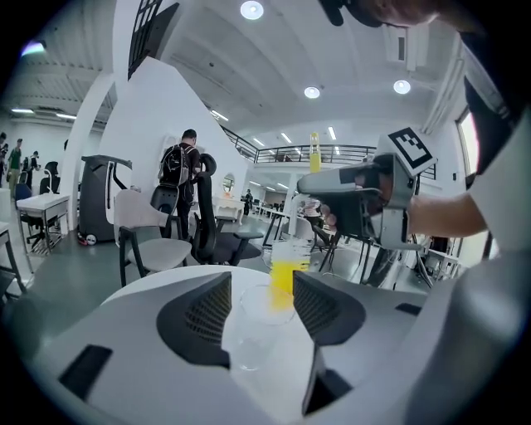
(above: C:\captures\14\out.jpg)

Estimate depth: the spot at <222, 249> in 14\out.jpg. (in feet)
3.1
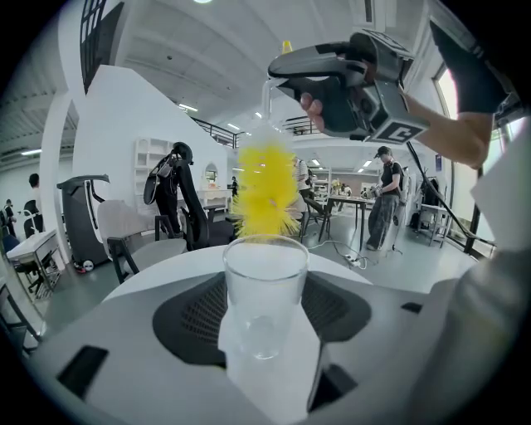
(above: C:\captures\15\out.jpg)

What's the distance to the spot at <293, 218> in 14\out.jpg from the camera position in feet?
0.6
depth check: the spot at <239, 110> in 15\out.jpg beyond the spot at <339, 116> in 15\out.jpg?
Yes.
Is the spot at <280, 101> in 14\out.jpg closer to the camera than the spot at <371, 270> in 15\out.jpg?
No.
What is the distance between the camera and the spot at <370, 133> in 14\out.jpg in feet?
13.3
